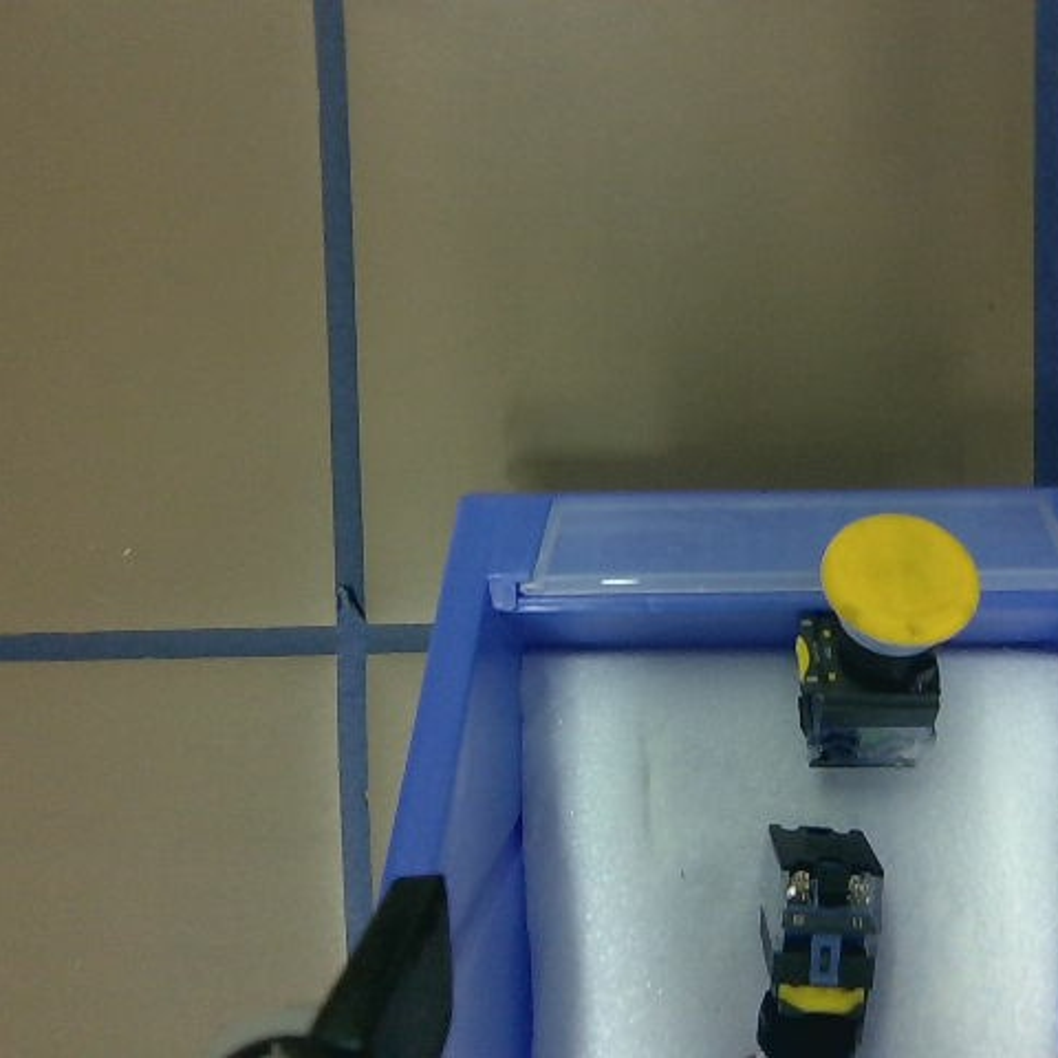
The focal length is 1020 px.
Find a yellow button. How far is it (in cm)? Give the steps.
Position in the image: (900, 578)
Opposite edges: (829, 604), (971, 557)
Size in the image = √((971 − 829)² + (604 − 557)²) = 150 px
Physical size ≈ 3.8 cm
Depth = focal length × physical size / size in the image = 1020 × 3.8 / 150 = 25.8 cm
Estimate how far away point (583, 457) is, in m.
0.349
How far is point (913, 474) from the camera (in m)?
0.348
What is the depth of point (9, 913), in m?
0.361
